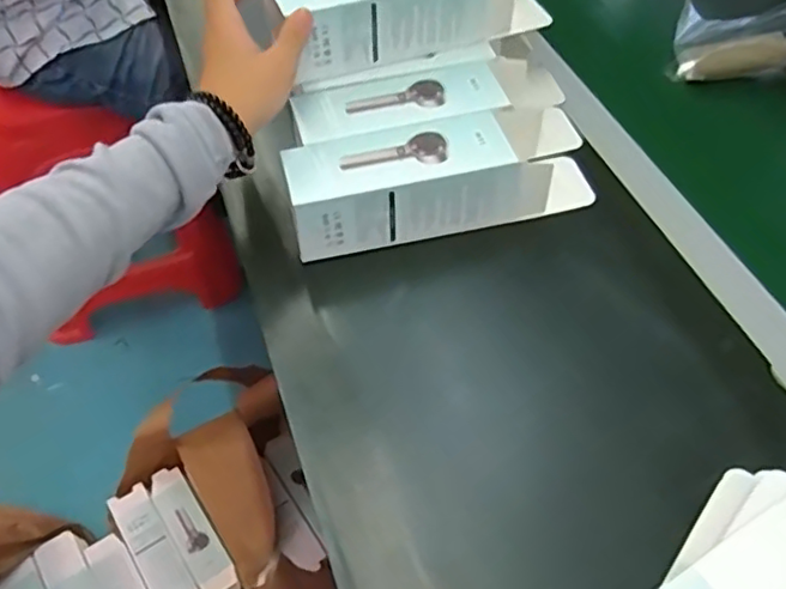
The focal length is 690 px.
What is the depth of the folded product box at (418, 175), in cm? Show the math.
Endpoints: (290, 201), (580, 144)
Real size ≈ 22.1 cm
Apparent size = sqrt((580 - 290)^2 + (201 - 144)^2) = 296 px
Depth = focal length * real size / apparent size = 690 * 22.1 / 296 = 51.5 cm
